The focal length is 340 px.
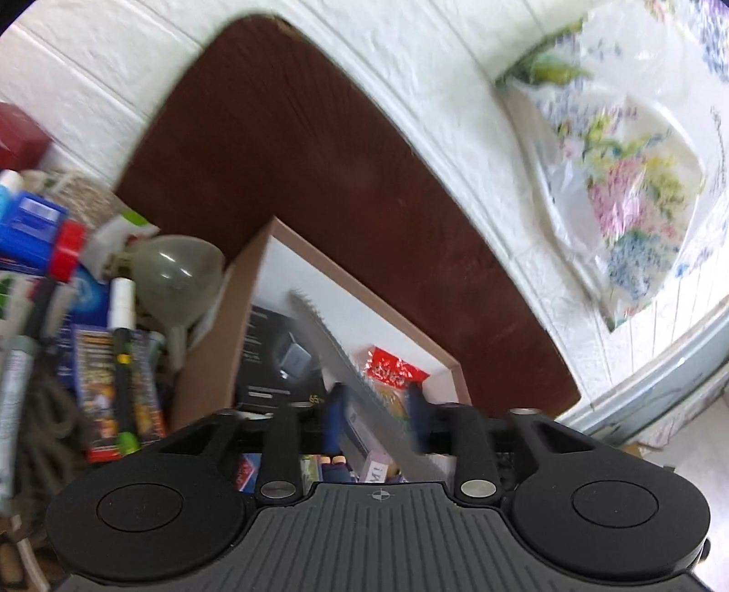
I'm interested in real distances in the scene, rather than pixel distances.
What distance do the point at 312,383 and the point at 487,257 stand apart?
0.223 metres

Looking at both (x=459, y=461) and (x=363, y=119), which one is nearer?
(x=459, y=461)

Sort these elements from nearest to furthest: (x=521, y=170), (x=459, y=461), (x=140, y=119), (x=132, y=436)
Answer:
(x=459, y=461) → (x=132, y=436) → (x=140, y=119) → (x=521, y=170)

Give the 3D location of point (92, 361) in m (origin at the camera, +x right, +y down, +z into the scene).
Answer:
(-0.184, 0.034, 0.160)

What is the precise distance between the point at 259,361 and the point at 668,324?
880 millimetres

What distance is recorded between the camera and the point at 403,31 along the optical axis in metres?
0.201

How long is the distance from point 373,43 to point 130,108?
0.692 ft

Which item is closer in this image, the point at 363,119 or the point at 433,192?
the point at 363,119

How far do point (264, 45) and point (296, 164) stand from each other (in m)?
0.105

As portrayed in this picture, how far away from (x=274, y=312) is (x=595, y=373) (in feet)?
2.382

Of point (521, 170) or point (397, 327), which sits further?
point (397, 327)

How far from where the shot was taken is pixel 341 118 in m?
0.234

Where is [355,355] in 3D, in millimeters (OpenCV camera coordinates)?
(-26, 56, 403)

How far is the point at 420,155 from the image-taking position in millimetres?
264

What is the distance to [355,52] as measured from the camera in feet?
0.688

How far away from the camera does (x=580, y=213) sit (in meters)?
0.319

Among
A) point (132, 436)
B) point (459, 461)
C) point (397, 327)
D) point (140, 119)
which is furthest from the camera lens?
point (397, 327)

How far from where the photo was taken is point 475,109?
25.7cm

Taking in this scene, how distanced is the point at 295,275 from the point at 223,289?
0.073 meters

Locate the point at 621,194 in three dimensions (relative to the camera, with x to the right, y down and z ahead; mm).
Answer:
(265, -124, 284)

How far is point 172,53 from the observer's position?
0.174 metres

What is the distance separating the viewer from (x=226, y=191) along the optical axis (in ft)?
0.842

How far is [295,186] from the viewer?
0.874 feet
